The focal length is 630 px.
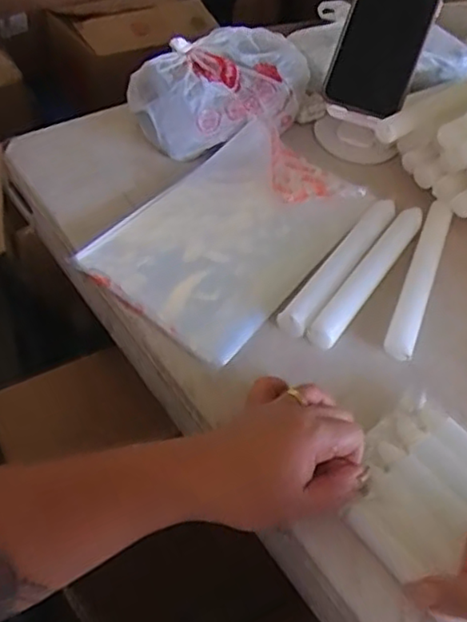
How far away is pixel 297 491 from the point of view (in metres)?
0.380

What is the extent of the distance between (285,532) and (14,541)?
162mm

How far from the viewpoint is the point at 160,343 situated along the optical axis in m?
0.484

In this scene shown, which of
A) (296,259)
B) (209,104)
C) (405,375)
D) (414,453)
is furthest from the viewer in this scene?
(209,104)

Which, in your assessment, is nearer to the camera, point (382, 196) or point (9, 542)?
point (9, 542)

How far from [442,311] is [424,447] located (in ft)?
0.453

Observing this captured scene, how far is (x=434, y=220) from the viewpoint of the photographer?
59.9cm

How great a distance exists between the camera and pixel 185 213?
0.567 meters

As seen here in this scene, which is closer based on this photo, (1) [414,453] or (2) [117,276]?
(1) [414,453]

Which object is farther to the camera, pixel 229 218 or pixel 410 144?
pixel 410 144

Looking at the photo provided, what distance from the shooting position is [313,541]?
0.406 m

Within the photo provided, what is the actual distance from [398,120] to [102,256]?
0.315 meters

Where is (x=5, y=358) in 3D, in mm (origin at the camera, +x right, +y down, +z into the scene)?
(-452, 93, 1257)

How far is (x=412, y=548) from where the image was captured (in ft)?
1.317

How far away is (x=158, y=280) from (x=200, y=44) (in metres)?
0.294

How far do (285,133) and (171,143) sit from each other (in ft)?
0.485

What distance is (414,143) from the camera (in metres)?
0.625

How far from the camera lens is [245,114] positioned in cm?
62.4

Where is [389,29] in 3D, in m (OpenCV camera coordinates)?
(0.159, -0.286, 0.612)

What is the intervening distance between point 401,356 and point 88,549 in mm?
265

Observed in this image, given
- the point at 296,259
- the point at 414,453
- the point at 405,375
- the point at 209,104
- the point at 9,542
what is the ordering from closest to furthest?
the point at 9,542 < the point at 414,453 < the point at 405,375 < the point at 296,259 < the point at 209,104

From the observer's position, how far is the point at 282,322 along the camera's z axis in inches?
19.48

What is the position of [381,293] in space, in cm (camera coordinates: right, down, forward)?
(12.4, -1.6, 53.0)
